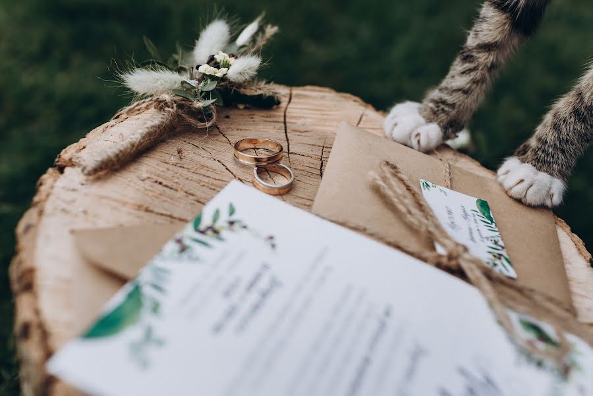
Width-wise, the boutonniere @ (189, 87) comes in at 0.050 m.
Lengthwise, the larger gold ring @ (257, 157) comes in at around 0.021 m.
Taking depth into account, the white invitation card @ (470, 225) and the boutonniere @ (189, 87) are 0.133 m apart.
